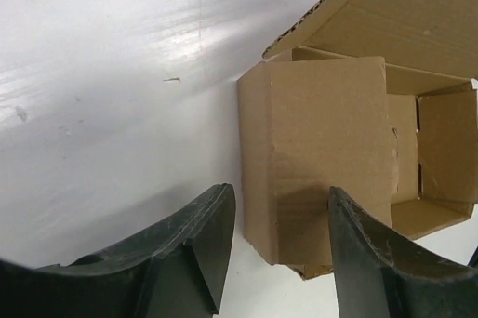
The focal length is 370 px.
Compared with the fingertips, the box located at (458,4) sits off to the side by 0.079 metres to the right.
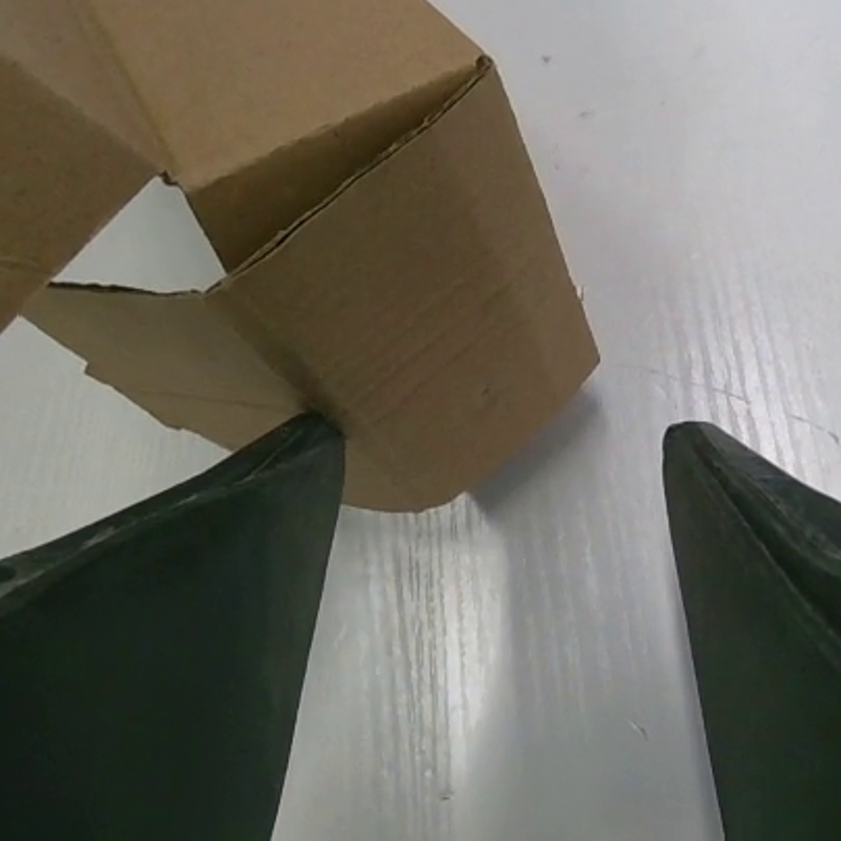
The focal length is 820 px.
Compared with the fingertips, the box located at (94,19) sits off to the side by 0.065 metres to the left.
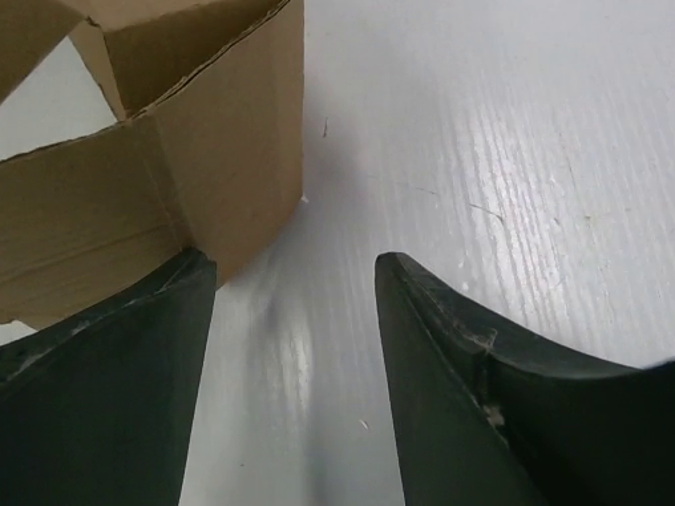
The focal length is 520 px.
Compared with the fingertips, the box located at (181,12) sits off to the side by 0.023 metres to the left.
